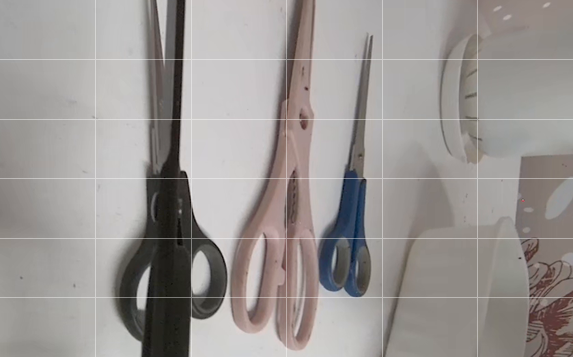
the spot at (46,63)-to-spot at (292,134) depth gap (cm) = 11.9
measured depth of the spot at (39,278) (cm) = 14.3
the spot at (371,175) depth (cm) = 38.2
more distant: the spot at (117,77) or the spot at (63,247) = spot at (117,77)
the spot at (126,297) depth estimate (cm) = 17.0
